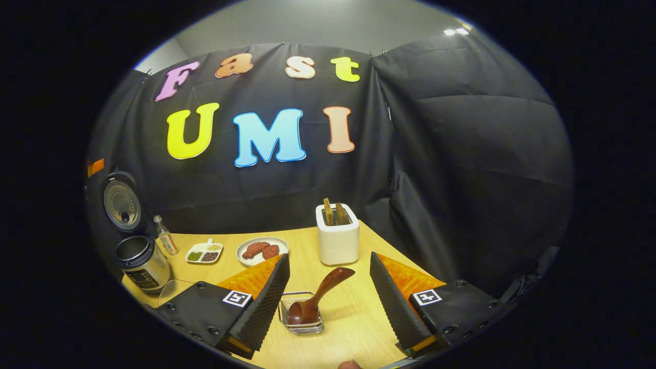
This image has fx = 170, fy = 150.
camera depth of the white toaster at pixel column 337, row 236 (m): 0.429
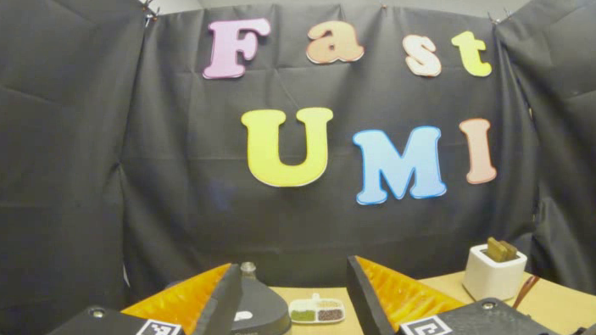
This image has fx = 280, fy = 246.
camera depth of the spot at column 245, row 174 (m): 0.905
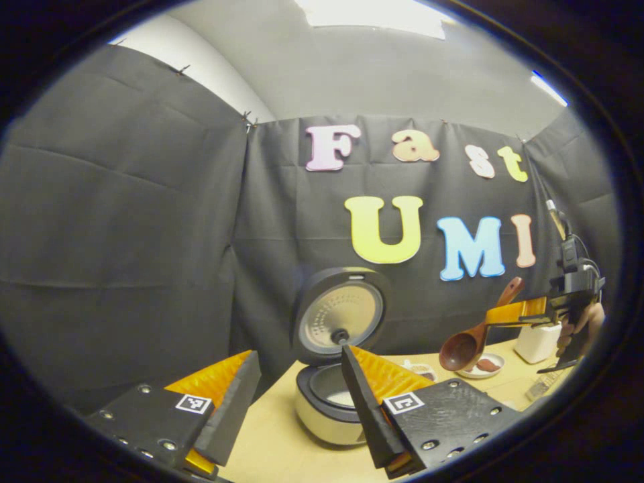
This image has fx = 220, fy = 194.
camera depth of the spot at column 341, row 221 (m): 0.949
